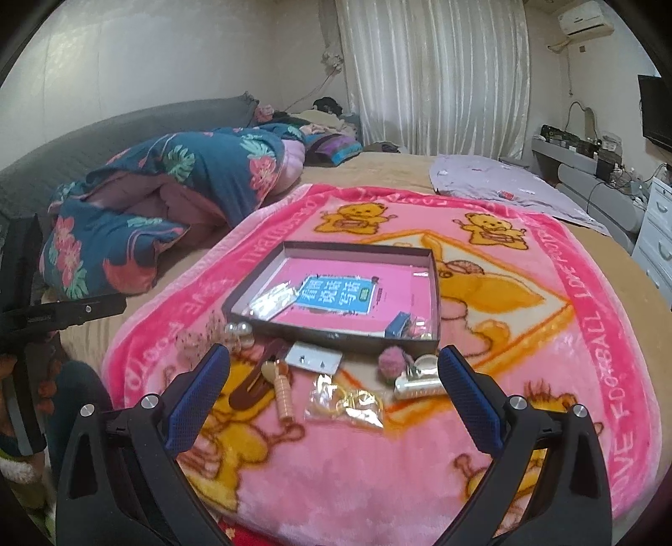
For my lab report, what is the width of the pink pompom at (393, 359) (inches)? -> Around 1.4 inches
